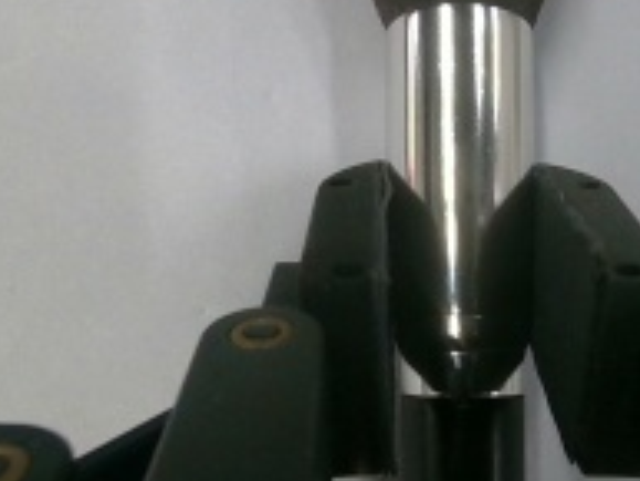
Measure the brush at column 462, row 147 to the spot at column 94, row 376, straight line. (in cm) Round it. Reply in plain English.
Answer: Straight-line distance, the brush at column 462, row 147 to the spot at column 94, row 376: 6 cm.
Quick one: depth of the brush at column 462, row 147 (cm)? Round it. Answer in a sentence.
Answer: From the viewpoint of this photo, the brush at column 462, row 147 is 9 cm away.
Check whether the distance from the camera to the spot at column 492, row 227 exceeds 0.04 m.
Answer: yes
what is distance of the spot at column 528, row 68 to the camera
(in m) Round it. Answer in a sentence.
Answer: Seen from the camera, the spot at column 528, row 68 lies at a depth of 0.10 m.
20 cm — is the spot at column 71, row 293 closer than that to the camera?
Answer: yes
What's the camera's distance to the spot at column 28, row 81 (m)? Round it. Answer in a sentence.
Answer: The spot at column 28, row 81 lies at roughly 0.12 m from the camera.
